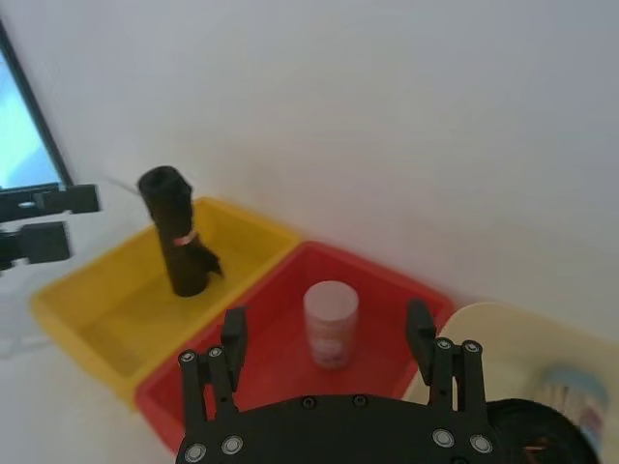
The spot at pixel (358, 371) or the spot at pixel (541, 48), farther from camera? Format: JSON
Answer: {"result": "spot at pixel (358, 371)"}
What's the range from the camera to the spot at pixel (342, 360) in cm? Format: JSON
Answer: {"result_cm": 37.3}
Could you tell me how far apart the spot at pixel (342, 212) and the spot at pixel (541, 48) really are in cm? Format: JSON
Answer: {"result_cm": 23.6}
how far the spot at pixel (307, 138) from the spot at pixel (342, 360)
(in cm) Format: JSON
Answer: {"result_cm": 23.0}
I'd like to know which is nearer the camera: the spot at pixel (27, 400) or the spot at pixel (428, 327). Format: JSON
Answer: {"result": "spot at pixel (428, 327)"}
